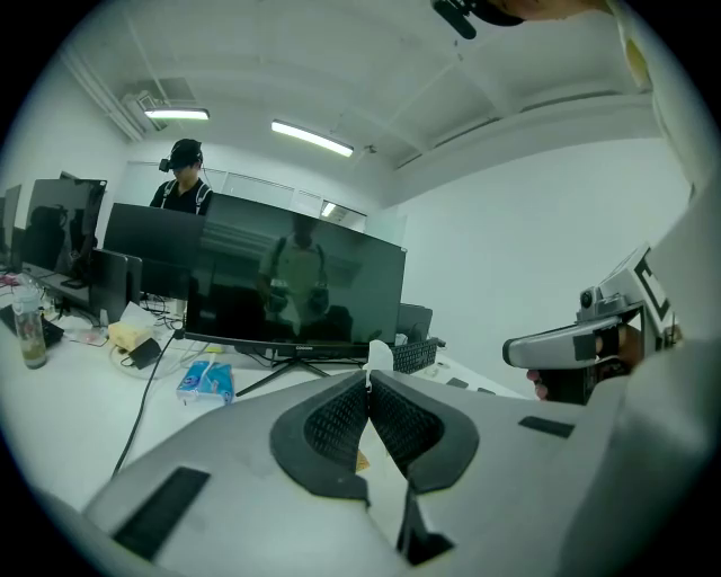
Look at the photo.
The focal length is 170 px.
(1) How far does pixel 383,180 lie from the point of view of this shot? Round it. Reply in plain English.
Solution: Looks like 10 feet.
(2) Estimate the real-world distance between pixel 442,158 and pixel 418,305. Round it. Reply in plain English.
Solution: ~9 feet
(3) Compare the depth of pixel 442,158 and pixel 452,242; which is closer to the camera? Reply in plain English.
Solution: Closer: pixel 452,242
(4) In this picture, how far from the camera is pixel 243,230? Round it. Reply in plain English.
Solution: I'd say 1 foot.
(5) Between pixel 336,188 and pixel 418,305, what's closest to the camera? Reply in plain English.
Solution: Going with pixel 418,305.
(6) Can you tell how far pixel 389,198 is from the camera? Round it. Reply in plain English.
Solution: Its depth is about 10 feet.
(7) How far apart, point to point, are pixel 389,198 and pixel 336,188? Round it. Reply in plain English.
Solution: Looks like 4 feet.
